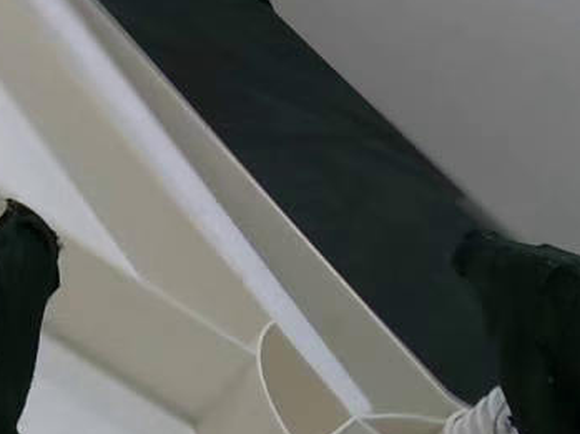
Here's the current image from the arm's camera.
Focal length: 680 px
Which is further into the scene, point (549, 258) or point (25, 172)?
point (25, 172)

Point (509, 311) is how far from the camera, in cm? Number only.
9.6

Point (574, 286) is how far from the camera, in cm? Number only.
8.3

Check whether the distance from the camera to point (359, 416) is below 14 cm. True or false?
false

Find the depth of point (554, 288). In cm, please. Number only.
8.7

